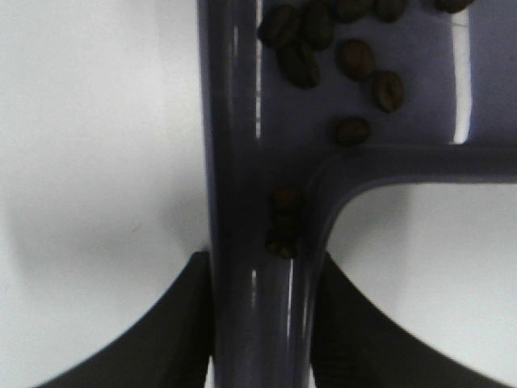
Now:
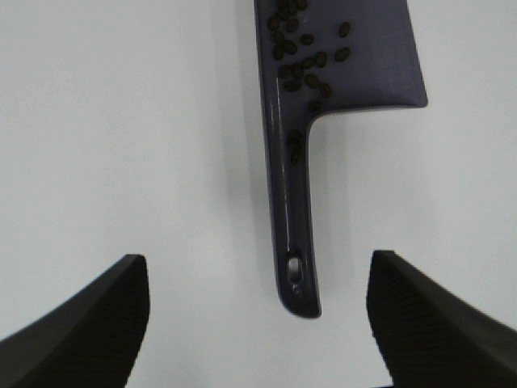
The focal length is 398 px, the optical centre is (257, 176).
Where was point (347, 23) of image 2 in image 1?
out of view
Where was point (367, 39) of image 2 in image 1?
out of view
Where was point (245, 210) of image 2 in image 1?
hidden
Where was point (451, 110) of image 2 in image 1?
out of view
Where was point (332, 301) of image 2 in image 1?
out of view
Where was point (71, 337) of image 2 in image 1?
on the gripper
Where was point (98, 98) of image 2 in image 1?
out of view
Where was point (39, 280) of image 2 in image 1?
out of view
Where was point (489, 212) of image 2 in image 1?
out of view
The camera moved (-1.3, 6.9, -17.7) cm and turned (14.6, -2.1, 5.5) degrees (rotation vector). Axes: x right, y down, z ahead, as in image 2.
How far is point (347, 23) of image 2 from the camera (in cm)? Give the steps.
In image 1: out of view, so can't triangulate
Depth ≈ 27.9 cm
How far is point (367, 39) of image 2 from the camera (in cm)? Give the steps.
In image 1: out of view, so can't triangulate
Depth ≈ 28.2 cm
